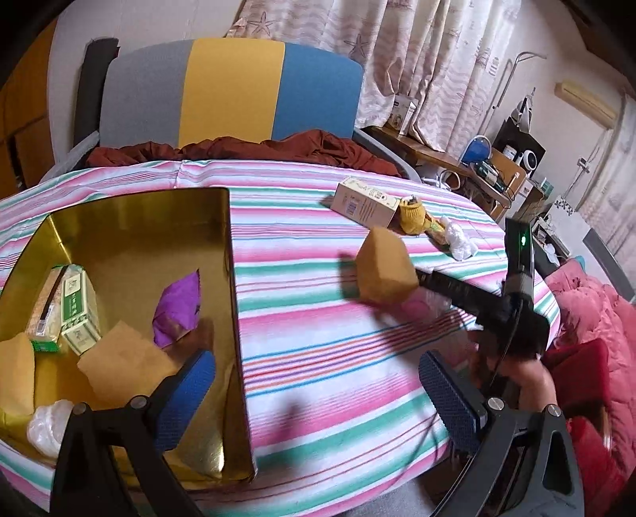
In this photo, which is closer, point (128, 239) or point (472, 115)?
point (128, 239)

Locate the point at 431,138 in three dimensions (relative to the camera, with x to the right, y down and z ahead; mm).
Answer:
(692, -831, 1169)

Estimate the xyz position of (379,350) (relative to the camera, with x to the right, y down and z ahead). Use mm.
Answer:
(61, 70, 223)

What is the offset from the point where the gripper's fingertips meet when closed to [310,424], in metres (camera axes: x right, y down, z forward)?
(-0.004, 0.075, 0.031)

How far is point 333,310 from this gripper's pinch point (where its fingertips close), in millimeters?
115

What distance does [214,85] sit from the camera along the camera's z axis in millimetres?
641

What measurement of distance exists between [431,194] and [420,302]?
0.48 meters

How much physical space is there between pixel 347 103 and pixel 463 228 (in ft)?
2.56

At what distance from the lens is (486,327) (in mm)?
171

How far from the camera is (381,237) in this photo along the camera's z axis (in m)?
0.26

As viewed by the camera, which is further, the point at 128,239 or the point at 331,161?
the point at 331,161

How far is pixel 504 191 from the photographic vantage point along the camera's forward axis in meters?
1.32

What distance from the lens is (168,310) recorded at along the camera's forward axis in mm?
149

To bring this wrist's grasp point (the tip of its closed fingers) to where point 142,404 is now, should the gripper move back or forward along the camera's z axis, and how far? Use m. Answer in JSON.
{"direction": "back", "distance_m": 0.069}

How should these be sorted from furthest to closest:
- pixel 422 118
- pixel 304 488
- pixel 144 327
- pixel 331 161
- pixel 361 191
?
pixel 422 118 > pixel 331 161 > pixel 361 191 > pixel 144 327 > pixel 304 488

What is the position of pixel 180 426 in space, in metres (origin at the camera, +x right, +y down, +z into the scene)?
(-0.051, 0.056, 0.069)

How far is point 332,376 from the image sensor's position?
0.633 feet

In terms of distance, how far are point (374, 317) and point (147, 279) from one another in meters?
0.24

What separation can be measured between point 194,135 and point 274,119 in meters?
0.32

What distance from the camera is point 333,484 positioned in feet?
0.43

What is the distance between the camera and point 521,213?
173.8 centimetres

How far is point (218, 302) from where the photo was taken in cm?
21.6

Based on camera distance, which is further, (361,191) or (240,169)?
(240,169)

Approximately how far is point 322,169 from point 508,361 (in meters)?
0.48

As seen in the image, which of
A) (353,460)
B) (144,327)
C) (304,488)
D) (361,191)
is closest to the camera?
(304,488)

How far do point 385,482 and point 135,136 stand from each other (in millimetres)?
1150

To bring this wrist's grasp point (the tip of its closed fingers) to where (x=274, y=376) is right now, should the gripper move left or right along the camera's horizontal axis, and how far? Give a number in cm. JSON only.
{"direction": "left", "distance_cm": 3.2}
